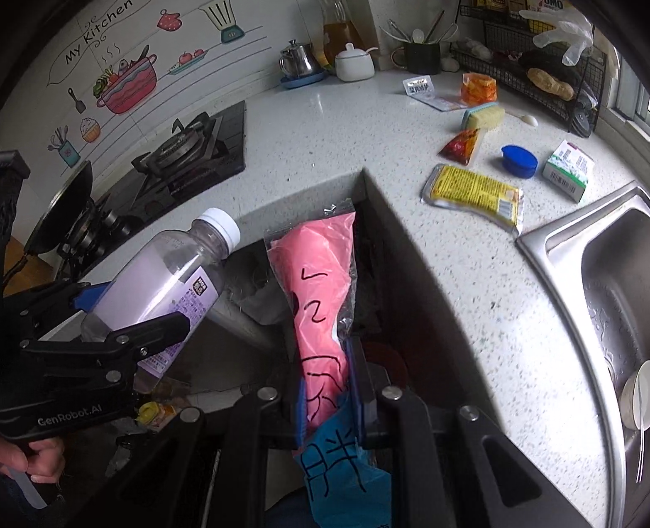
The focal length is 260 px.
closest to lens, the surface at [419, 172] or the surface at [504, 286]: the surface at [504, 286]
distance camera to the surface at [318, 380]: 9 cm
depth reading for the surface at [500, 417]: 11 cm
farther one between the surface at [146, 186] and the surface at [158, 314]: the surface at [146, 186]
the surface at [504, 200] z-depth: 20 cm
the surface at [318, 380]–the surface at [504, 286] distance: 16 cm
